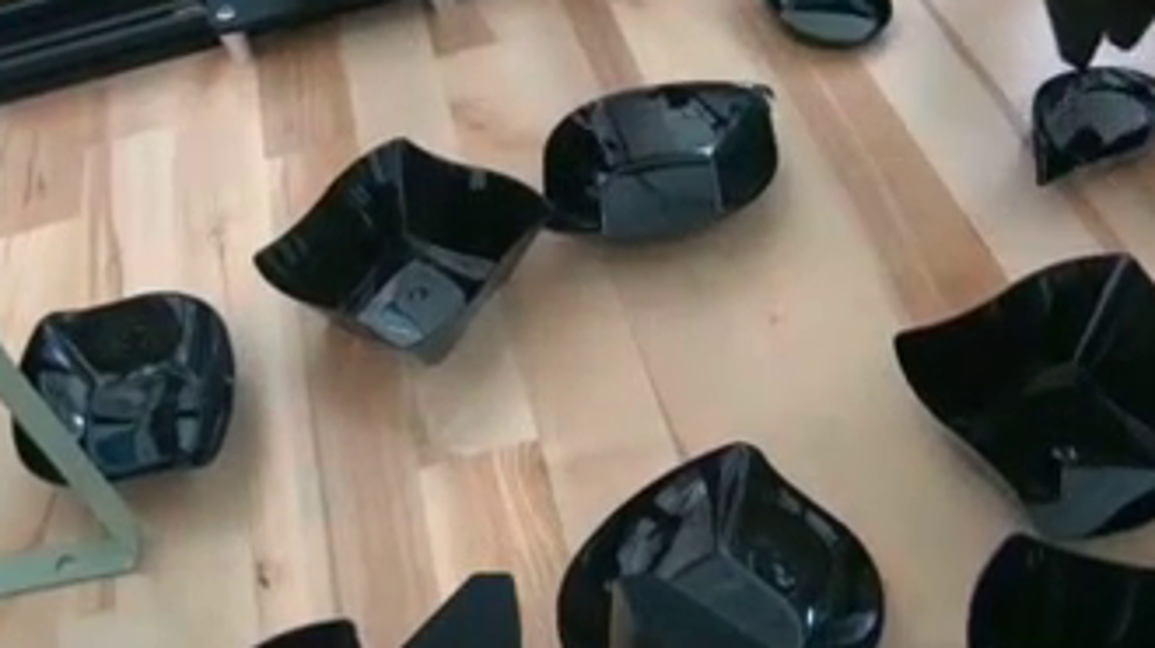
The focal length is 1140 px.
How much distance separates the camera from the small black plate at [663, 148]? 449 mm
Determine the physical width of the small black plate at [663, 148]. 91 mm
